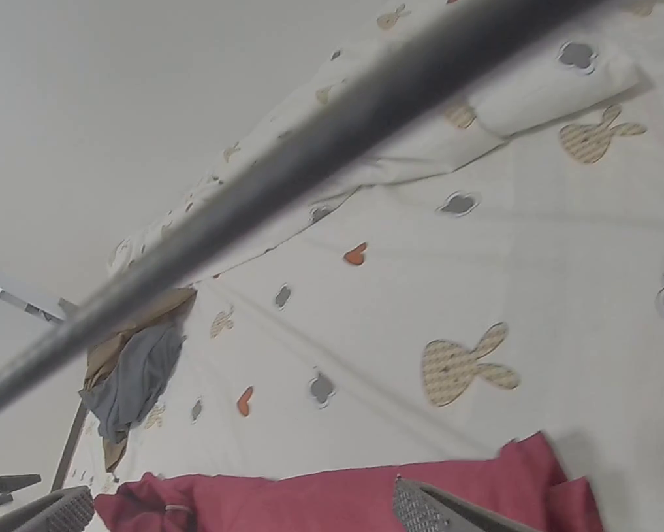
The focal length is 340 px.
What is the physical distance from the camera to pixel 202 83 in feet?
3.00

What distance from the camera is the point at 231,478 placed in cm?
33.9

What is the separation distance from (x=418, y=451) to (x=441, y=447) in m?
0.02

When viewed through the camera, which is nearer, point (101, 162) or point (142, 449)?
point (142, 449)

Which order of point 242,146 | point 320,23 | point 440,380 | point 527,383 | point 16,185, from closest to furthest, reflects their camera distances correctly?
1. point 527,383
2. point 440,380
3. point 320,23
4. point 242,146
5. point 16,185

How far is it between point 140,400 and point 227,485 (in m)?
0.41

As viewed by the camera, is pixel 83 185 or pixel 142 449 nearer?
pixel 142 449

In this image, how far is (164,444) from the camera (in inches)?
20.25

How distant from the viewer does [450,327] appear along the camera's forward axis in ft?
1.00

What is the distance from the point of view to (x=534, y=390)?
0.23 meters

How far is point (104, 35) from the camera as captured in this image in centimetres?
76.4

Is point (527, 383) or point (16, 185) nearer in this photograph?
point (527, 383)

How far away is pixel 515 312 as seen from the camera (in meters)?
0.27

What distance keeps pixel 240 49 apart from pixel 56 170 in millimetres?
946

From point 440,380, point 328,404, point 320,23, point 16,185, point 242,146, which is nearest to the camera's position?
point 440,380

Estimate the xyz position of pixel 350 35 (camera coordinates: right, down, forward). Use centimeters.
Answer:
(7.1, -56.5, 78.5)

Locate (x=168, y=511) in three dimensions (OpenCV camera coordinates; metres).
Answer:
(-0.196, 0.311, 0.325)

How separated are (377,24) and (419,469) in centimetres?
87.9

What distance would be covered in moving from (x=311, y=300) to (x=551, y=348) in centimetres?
29.9

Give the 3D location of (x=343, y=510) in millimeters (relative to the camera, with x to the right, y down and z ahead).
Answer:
(18, 180, 218)

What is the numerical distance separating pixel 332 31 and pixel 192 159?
61.8 centimetres

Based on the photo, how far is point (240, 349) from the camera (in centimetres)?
51.8

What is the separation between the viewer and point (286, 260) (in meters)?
0.57
